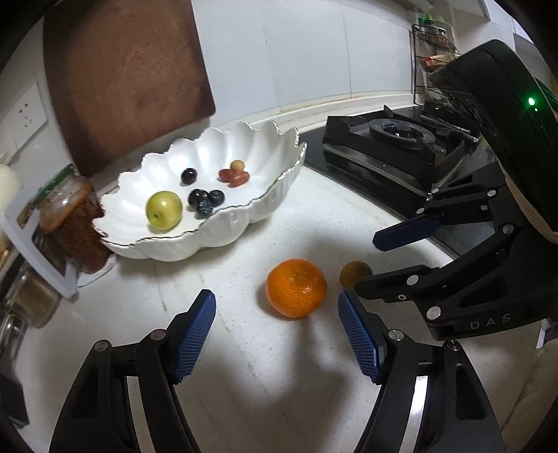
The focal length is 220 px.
> In a copy of this image mirrored left-to-right, is the orange mandarin at <296, 288> to the left or right of the green fruit at <164, 210>?
Left
> After mirroring the image left-to-right, would the orange mandarin at <296, 288> sit to the right or left of the green fruit at <164, 210>?
Left
> If the only one of the orange mandarin at <296, 288> and the green fruit at <164, 210> left unmoved is the one nearest the lens, is the orange mandarin at <296, 288> left unmoved?
Yes
